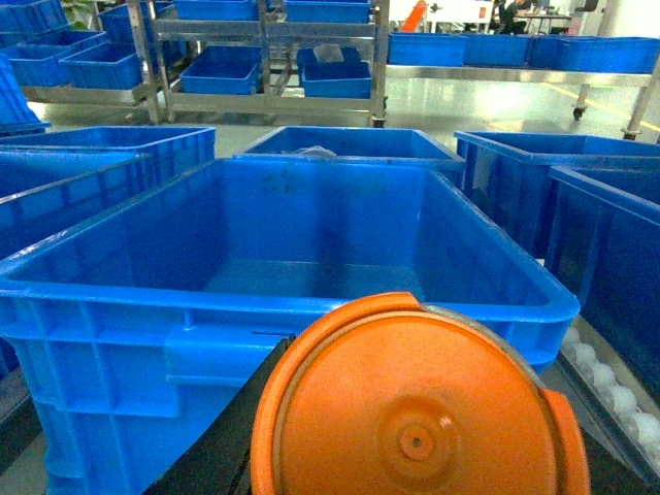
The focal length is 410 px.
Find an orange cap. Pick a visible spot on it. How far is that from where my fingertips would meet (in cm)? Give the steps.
Where the fingertips would meet: pixel (374, 349), depth ≈ 10.1 cm
Orange cap: pixel (418, 413), depth ≈ 6.3 cm
Ahead = object depth − fingertip depth = 6.3 − 10.1 = -3.8 cm
Right of the fingertips ≈ 0.3 cm
Down from the fingertips ≈ 0.1 cm
Distance = √(ahead² + right² + down²) = √((-3.8)² + 0.3² + 0.1²) = 3.8 cm
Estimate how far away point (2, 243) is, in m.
0.365
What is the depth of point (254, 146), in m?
0.714
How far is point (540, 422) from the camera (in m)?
0.063
